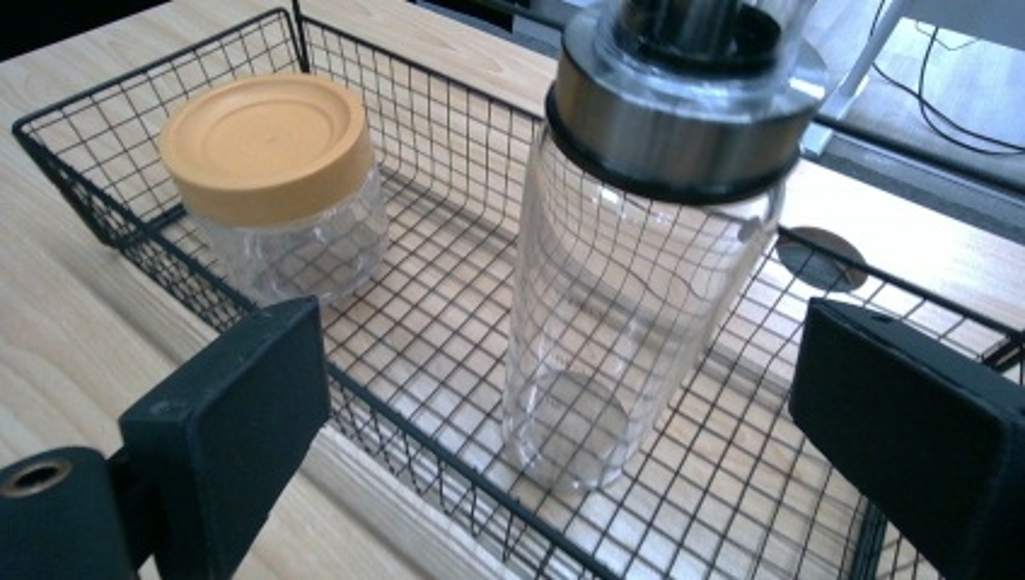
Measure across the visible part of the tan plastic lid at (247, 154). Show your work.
Actual span ≈ 7.1 cm
Endpoints: (173, 173), (365, 125)
Apparent span = √((365 - 173)² + (173 - 125)²) = 198 px
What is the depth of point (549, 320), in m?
0.131
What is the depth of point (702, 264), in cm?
10.4
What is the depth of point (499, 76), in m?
0.400
